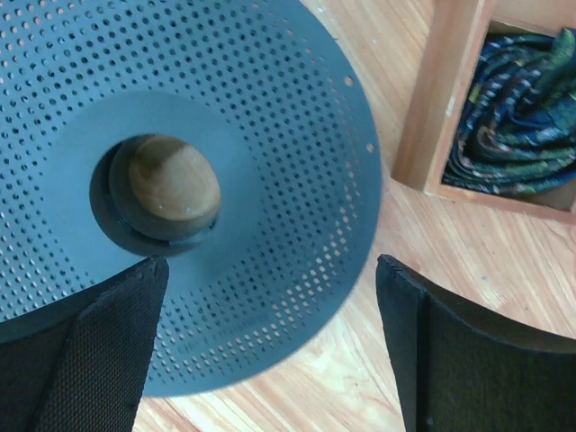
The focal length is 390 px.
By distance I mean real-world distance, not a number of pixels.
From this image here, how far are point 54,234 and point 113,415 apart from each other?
92 millimetres

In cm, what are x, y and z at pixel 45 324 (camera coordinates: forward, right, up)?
(8.0, -5.0, -2.2)

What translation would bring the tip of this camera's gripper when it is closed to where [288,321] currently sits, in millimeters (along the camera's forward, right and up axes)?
(38, 6, -32)

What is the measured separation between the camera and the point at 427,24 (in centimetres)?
22.2

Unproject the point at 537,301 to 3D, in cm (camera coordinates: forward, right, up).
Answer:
(28.2, 18.4, -6.2)

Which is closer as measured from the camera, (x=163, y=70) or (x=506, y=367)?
(x=506, y=367)

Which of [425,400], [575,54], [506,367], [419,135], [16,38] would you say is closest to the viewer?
[506,367]

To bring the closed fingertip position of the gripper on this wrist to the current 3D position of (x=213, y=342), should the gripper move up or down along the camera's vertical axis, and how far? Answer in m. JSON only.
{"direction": "down", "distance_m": 0.042}

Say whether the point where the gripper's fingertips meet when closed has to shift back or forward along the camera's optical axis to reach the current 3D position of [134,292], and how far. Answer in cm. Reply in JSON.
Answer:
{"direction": "back", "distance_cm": 3.4}

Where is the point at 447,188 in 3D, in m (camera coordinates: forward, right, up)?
(0.199, 0.082, 0.014)

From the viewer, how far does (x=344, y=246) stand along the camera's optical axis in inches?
7.08

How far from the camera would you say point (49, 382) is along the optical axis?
75 mm

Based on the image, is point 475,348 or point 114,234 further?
point 114,234

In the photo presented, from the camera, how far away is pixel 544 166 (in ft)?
0.63

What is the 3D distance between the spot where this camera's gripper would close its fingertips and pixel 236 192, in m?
0.04

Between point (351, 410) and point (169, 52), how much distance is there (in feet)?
0.88

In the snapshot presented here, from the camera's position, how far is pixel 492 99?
18.6cm

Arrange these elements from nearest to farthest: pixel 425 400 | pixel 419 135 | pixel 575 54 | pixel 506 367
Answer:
pixel 506 367
pixel 425 400
pixel 575 54
pixel 419 135

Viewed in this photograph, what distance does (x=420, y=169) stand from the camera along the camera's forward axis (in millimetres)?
206

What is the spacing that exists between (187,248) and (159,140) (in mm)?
78

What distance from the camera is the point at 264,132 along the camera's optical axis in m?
0.16

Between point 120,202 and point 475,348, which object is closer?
point 475,348

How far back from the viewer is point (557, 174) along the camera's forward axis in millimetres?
205

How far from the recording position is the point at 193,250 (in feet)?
0.57

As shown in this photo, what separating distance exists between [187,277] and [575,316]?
0.29m

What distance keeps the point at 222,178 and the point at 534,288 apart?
24.6 centimetres

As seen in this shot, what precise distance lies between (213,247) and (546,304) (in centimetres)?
25.6
